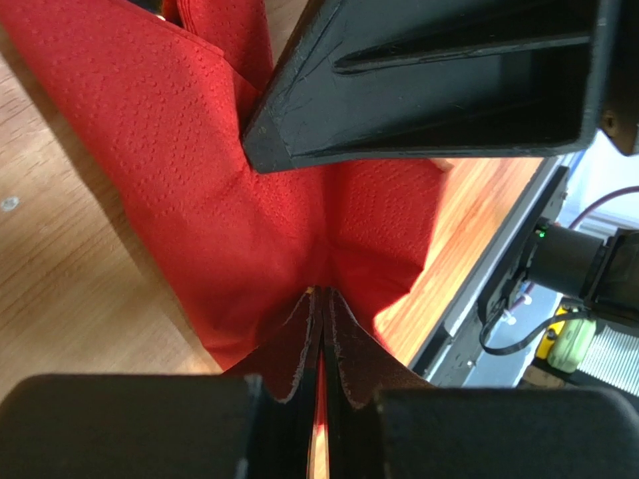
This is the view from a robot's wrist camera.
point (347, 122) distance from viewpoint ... 10.3 centimeters.
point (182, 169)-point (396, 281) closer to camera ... Point (182, 169).
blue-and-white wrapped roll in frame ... No.
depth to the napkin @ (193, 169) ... 10.0 centimeters.
